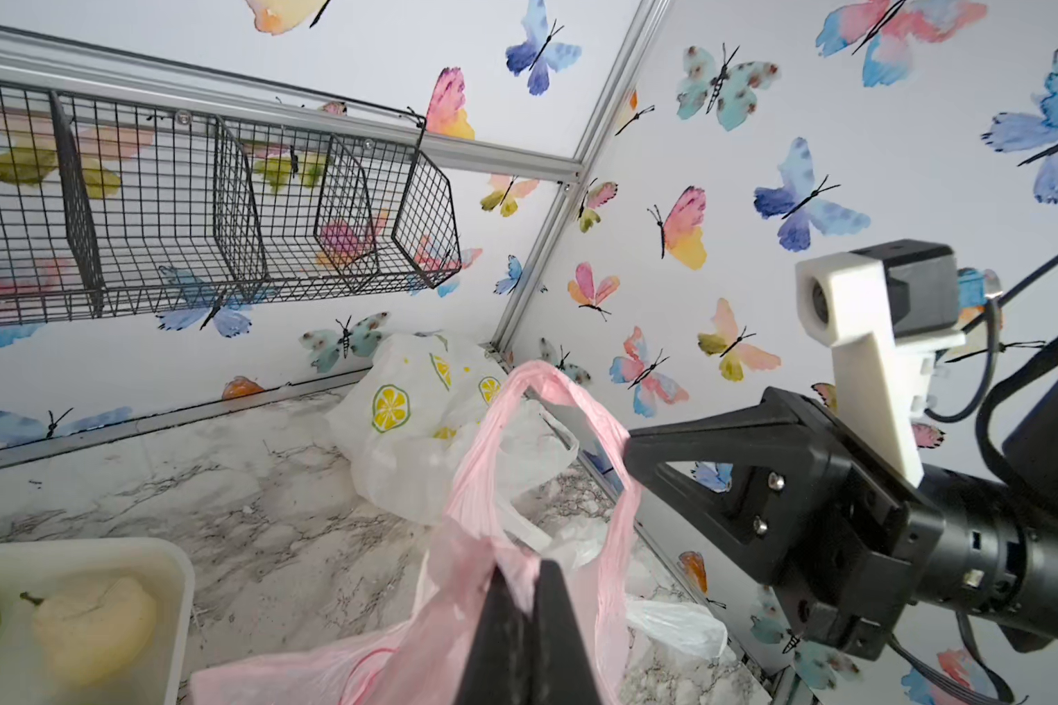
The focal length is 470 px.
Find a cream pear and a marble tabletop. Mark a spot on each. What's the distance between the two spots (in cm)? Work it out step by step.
Cream pear: pixel (94, 626), depth ≈ 39.1 cm
Marble tabletop: pixel (247, 503), depth ≈ 57.2 cm
Gap in the image plane ≈ 3.8 cm
Depth gap = 57.2 − 39.1 = 18.1 cm
Distance = √(gap in the image plane² + depth gap²) = √(3.8² + 18.1²) = 18.5 cm
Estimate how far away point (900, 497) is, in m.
0.167
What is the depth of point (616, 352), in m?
0.881
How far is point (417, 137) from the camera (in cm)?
59.4
